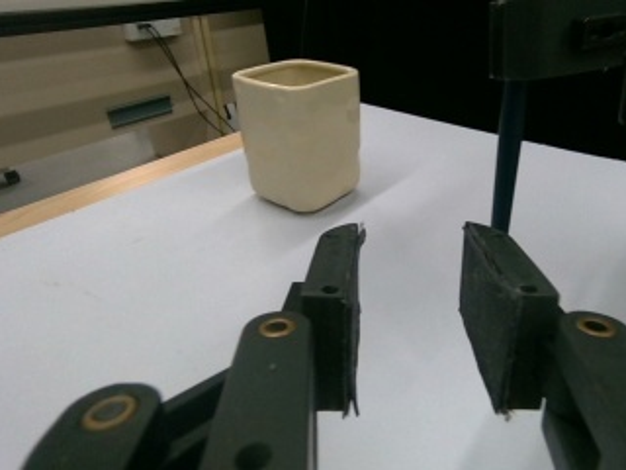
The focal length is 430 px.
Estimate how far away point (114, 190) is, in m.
0.431
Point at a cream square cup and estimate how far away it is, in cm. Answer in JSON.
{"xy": [296, 94], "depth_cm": 29.9}
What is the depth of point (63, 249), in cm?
32.3
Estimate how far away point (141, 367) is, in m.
0.230
